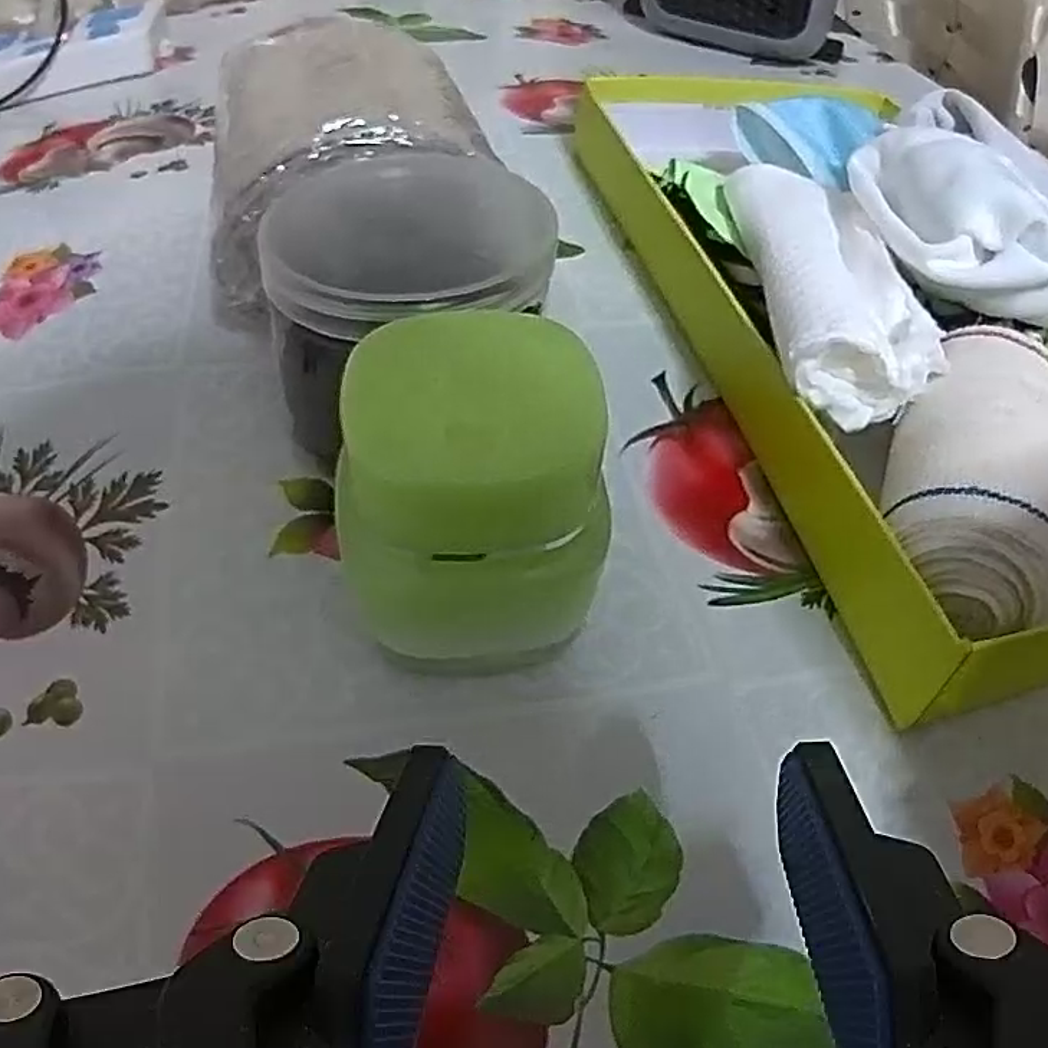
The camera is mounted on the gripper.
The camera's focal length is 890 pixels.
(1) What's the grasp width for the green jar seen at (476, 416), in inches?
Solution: 1.8 inches
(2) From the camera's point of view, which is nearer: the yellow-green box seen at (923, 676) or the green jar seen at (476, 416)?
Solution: the green jar
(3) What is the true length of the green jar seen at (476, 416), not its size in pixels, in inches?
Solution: 2.8 inches
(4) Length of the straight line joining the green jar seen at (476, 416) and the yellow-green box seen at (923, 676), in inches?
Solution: 4.1 inches
